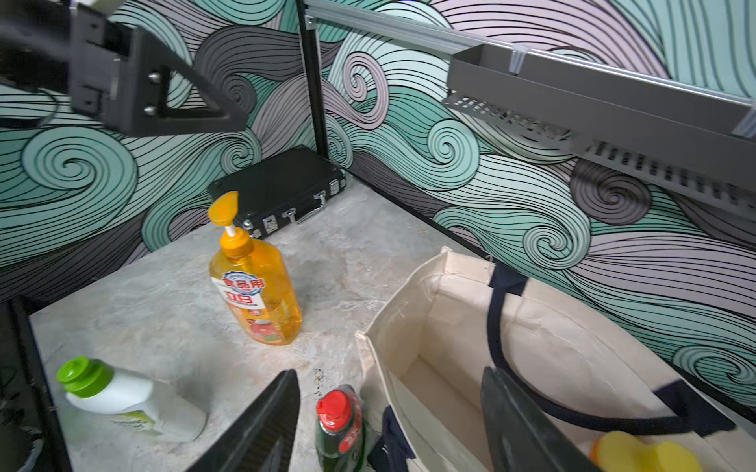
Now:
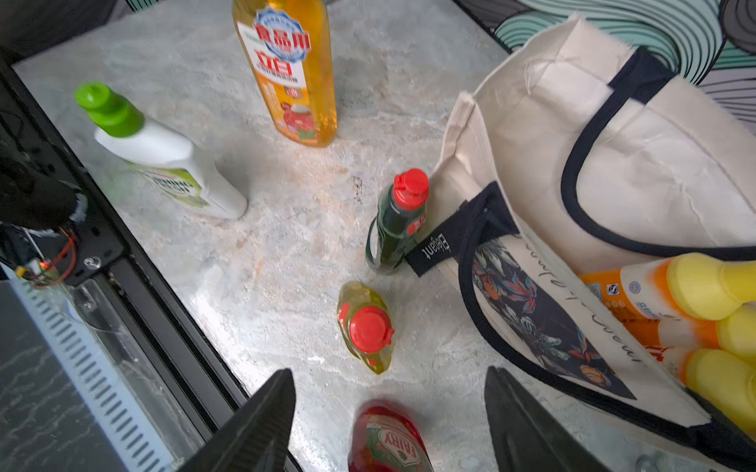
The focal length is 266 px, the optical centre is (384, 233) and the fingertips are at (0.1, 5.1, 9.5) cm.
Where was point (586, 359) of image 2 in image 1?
out of view
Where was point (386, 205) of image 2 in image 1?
[317, 426]
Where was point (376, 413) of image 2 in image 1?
out of view
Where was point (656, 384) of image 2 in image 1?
out of view
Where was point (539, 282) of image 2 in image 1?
out of view
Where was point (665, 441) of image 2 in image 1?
out of view
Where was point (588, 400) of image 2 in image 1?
out of view
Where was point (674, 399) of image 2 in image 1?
out of view
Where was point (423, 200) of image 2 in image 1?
[346, 418]
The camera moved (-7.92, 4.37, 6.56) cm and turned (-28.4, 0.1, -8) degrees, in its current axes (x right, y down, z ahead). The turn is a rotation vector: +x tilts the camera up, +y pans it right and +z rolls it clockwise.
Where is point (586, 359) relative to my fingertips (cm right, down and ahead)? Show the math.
Match in image 1: out of view, so can't triangulate
Depth by eye ~ 24.9 cm
Right of the camera ~ 18.9 cm
Down from the camera ~ 11.0 cm
Offset = (right, down, depth) - fingertips = (18.9, 11.0, 24.9) - (0.1, 5.1, 9.5) = (18.8, 5.9, 15.4) cm
Between the fingers? no
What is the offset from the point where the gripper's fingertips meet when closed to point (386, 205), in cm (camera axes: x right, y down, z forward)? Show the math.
Match in image 1: (317, 426)
Lens distortion: small
Corrected for the turn = (317, 426) rotated by (28.4, -0.1, 8) degrees = (315, 260)
Parallax in x = 315 - 386 = -71 px
Pixels from centre = 315 - 384 = -69 px
Depth = (focal length * move right - pixels from centre * move ahead) / parallax = (266 * (-7.92) - (-69) * 6.56) / (-71) = (-2106.72 - (-452.64)) / (-71) = -1654.08 / (-71) = 23.3 cm
Right of the camera ~ 0.1 cm
Down from the camera ~ -2.3 cm
Offset = (right, down, depth) - fingertips = (0.1, -2.3, 23.3) - (0.1, 5.1, 9.5) = (0.0, -7.4, 13.8) cm
Between the fingers? no
